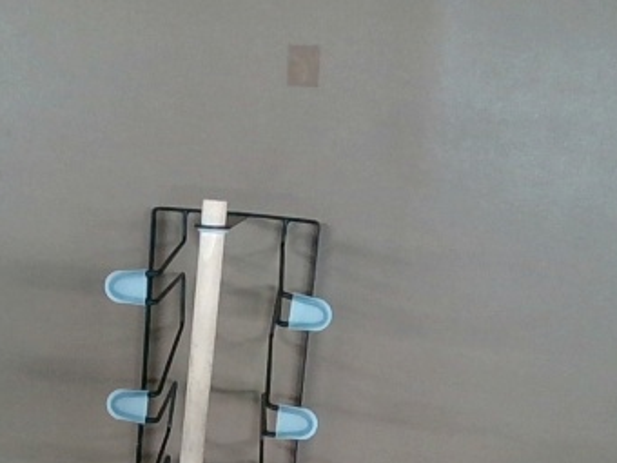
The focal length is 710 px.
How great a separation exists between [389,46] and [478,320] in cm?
21.8

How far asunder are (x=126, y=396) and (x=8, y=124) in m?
0.261

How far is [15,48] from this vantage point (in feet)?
1.768

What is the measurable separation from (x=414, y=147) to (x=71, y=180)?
266 millimetres

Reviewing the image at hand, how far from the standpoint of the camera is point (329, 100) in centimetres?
54.6

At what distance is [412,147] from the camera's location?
0.549 m

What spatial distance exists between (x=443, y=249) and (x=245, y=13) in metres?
0.231

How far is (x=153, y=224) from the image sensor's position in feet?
1.800

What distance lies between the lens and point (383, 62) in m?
0.545

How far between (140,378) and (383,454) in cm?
20.9

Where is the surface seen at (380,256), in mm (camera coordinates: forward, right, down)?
(555, 54, 21)

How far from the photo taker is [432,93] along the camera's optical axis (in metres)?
0.547

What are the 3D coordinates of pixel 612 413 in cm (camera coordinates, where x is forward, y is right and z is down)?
(56.6, 23.8, 14.4)

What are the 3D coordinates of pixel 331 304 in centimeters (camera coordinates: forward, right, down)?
(55.7, 1.7, 5.8)

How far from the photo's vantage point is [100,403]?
560 millimetres

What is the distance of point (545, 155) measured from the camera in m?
0.551

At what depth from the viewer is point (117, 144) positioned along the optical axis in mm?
546

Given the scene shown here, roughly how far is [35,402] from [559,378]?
42.6 cm
